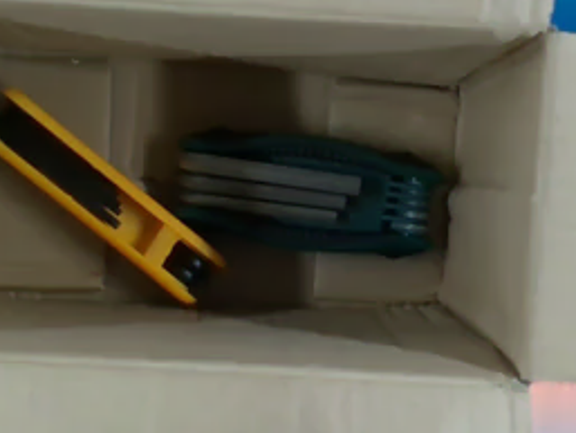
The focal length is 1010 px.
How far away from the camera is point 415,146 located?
440 millimetres

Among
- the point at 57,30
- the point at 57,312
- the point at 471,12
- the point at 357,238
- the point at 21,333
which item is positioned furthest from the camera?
the point at 357,238

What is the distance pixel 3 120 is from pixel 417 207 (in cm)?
17.6

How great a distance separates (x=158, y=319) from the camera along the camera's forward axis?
0.388 meters

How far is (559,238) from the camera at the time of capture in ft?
0.991

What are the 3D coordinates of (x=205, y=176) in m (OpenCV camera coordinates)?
(-0.035, -0.017, 0.423)

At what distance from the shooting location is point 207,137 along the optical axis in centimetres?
42.4

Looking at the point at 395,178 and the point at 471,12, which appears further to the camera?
the point at 395,178

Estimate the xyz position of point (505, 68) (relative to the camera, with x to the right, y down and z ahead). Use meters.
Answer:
(0.076, -0.052, 0.356)

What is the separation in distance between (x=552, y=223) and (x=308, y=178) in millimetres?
139

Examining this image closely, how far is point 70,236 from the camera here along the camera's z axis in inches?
17.15

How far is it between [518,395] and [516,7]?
11.5cm

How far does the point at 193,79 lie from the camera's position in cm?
43.6

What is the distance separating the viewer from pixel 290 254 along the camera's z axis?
0.438 metres

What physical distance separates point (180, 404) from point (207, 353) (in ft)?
0.082

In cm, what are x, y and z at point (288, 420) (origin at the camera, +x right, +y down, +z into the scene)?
(0.0, 6.1, 30.1)

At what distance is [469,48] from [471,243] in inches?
3.54

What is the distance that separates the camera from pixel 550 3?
29.9 centimetres

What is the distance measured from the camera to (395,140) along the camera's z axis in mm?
440

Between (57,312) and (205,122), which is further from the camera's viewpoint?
(205,122)

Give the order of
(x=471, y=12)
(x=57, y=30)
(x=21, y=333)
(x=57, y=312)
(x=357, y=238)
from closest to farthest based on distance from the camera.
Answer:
(x=471, y=12), (x=21, y=333), (x=57, y=30), (x=57, y=312), (x=357, y=238)

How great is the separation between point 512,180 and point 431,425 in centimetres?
8.6

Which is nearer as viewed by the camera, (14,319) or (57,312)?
(14,319)
